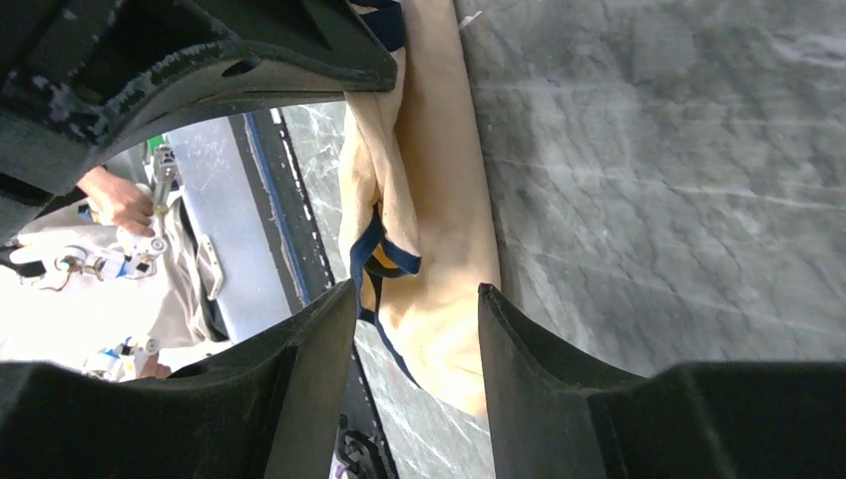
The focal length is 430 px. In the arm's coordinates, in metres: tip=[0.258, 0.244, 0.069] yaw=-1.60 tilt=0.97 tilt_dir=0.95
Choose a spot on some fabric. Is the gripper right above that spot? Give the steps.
Fabric: pixel (415, 237)
Spot straight below the gripper: (524, 248)
Gap right in the picture ≈ -0.018 m
Gap up in the picture ≈ 0.010 m
Picture right, in the arm's axes = (cos(yaw), sin(yaw)) = (cos(-1.60), sin(-1.60)) = (-0.029, -1.000)
Picture up, in the arm's axes = (-sin(yaw), cos(yaw)) = (1.000, -0.029)
Move = gap right · picture right + gap up · picture up = -0.018 · (-0.029, -1.000) + 0.010 · (1.000, -0.029) = (0.011, 0.018) m
Target = tip + move = (0.258, 0.244) + (0.011, 0.018) = (0.269, 0.262) m
Length of the move = √(0.011² + 0.018²) = 0.021 m
Lined up (within 0.02 m)? 0.021 ≥ 0.02, so no
